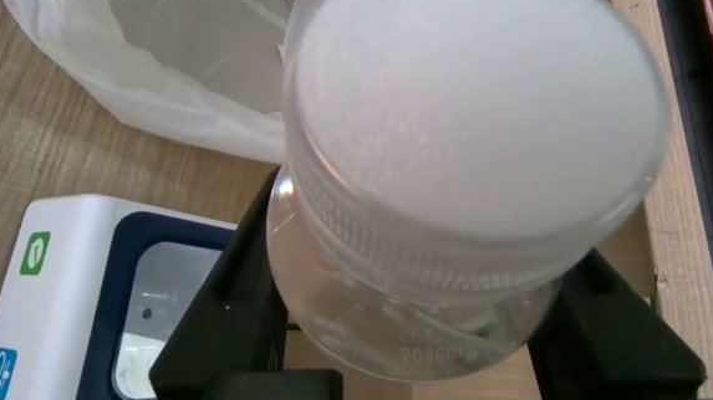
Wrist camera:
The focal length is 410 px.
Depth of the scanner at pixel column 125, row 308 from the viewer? 15.9 cm
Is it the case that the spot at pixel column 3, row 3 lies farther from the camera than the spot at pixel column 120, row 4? No
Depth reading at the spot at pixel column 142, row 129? 21.6 cm
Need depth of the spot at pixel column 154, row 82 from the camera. 19.5 cm
